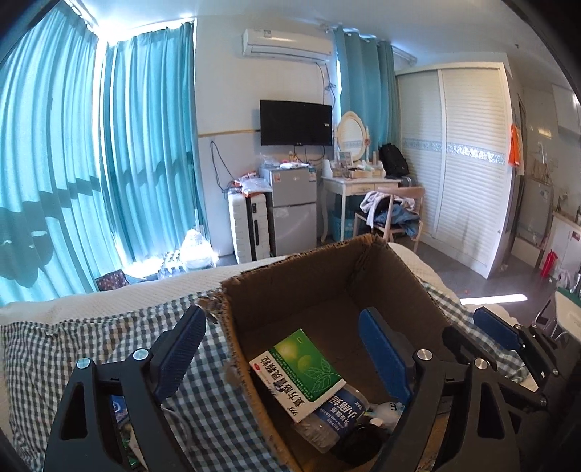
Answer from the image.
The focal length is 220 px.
[request] What depth would a depth sensor at the camera report for the spot at (293, 369) in cm?
[reply] ~22 cm
[request] For this image, determine the depth of the spot at (376, 118). Report lengths in cm.
[reply] ~204 cm
[request] the depth at the spot at (342, 77) in cm?
[reply] ~175 cm
[request] Determine the distance from the spot at (342, 77) to the spot at (288, 388). Report lengths in cm.
[reply] ~255 cm
[request] the depth at the spot at (124, 188) in cm?
[reply] ~165 cm
[request] hey which is further back, the spot at (336, 331) or the spot at (398, 74)
[reply] the spot at (398, 74)
[request] Range to the spot at (288, 388) in cm?
[reply] ~21 cm
